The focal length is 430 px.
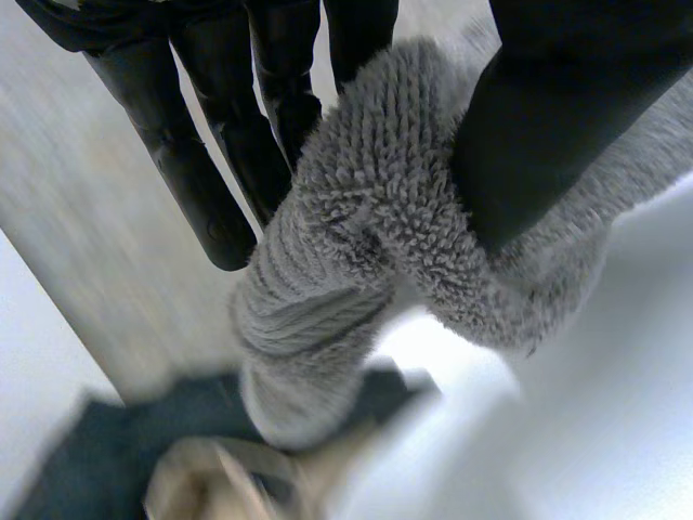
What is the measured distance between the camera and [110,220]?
1.924 ft

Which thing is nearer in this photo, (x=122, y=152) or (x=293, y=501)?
(x=293, y=501)

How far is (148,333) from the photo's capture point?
62.2cm

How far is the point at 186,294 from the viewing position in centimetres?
62.3

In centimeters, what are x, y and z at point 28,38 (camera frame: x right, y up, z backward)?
(-40.3, 28.5, -53.4)

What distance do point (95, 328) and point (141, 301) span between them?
74 mm

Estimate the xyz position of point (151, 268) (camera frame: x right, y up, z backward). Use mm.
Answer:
(-282, -6, -607)

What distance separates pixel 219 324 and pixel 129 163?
0.260 m

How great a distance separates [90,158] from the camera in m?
0.569

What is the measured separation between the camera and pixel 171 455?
281 mm

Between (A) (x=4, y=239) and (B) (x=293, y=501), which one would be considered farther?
(A) (x=4, y=239)

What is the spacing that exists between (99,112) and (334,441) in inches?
20.44

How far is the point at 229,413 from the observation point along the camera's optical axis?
310 millimetres

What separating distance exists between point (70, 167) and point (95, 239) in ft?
0.332

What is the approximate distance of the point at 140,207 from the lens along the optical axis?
0.591m

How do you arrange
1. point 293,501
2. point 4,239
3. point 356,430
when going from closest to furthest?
1. point 293,501
2. point 356,430
3. point 4,239

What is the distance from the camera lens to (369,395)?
1.257 feet

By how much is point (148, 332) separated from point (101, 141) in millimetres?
274

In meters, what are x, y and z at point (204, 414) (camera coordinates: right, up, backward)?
(-0.105, -0.110, -0.309)

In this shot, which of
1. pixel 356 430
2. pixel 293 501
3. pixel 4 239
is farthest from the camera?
pixel 4 239

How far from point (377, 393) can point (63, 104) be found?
0.543 metres

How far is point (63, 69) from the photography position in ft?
1.790

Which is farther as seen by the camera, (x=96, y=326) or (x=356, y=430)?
(x=96, y=326)
